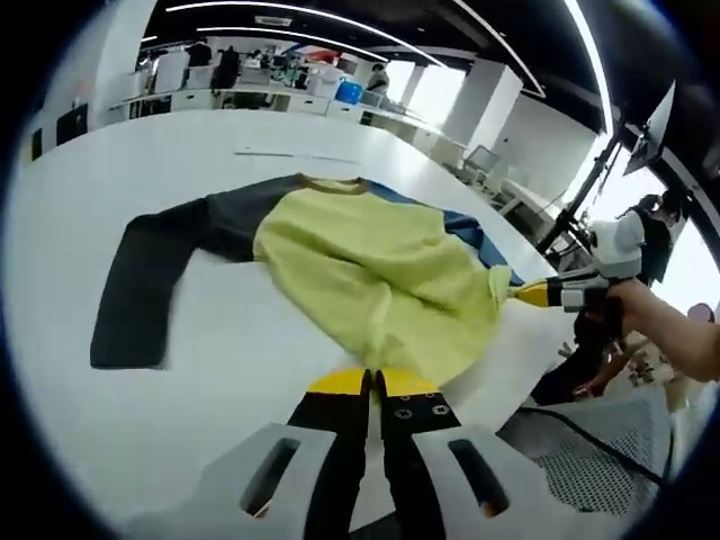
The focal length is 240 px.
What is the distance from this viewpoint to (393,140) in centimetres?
96.1

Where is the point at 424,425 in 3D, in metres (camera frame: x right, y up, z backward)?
(0.019, -0.054, -0.067)

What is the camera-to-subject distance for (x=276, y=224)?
25.7 centimetres

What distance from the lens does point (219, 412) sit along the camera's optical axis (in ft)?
0.38

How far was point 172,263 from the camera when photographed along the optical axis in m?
0.18

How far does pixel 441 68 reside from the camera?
428.4cm

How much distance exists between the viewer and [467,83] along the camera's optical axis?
328.9 cm

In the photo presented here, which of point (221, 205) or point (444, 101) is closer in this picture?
point (221, 205)

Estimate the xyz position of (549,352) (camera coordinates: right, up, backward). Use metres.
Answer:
(0.268, -0.127, -0.266)

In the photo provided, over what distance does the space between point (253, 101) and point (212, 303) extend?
134.53 inches

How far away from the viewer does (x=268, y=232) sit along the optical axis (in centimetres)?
25.0

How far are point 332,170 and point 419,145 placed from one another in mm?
2862

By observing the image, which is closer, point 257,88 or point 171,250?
point 171,250

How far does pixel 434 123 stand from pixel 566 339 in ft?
18.84

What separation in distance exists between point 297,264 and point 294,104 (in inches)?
90.12

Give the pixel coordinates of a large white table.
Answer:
(68, 226)

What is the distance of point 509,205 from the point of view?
191.5 centimetres

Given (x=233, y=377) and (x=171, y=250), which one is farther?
(x=171, y=250)
